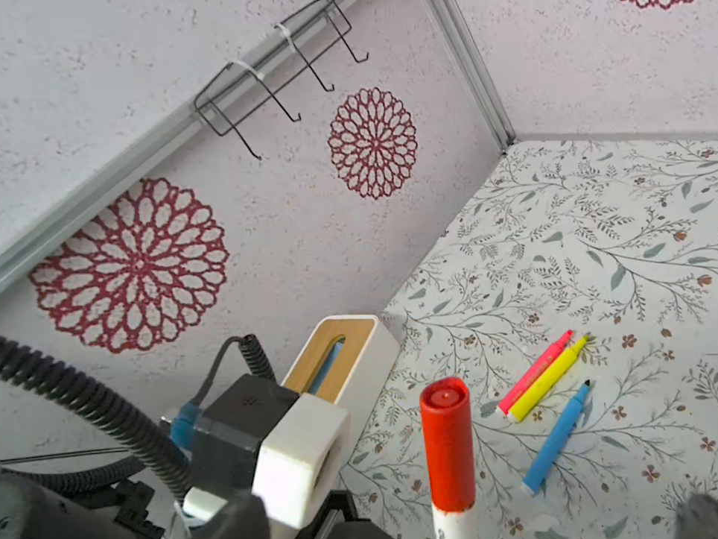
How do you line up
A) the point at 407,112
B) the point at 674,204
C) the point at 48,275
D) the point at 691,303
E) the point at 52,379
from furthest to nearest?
the point at 407,112, the point at 48,275, the point at 674,204, the point at 691,303, the point at 52,379

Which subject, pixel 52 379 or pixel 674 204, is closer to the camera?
pixel 52 379

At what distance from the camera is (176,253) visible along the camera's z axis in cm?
72.2

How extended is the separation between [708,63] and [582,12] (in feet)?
0.63

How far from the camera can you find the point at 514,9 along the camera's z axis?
2.448 feet

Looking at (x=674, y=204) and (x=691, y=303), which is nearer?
(x=691, y=303)

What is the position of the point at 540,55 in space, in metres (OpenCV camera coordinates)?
(0.300, -0.333, 0.767)

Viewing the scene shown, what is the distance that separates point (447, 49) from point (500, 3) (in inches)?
5.41

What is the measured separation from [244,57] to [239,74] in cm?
2.6

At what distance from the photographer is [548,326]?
57.7 cm

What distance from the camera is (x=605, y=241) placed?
0.60 meters

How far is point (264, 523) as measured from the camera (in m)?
0.11

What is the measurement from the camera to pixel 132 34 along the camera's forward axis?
652 millimetres

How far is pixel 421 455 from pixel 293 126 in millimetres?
465

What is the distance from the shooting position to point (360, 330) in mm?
702

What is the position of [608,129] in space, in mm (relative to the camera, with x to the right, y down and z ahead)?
(422, -223, 768)

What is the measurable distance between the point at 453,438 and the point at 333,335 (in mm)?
581

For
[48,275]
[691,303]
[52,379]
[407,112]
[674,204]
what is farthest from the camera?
[407,112]

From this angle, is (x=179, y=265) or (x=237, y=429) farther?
(x=179, y=265)

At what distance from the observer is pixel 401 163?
867mm

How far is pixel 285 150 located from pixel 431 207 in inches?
11.26

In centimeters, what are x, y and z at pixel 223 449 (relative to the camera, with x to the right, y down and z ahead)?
(-4.2, 5.6, 18.6)

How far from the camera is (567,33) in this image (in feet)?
2.30
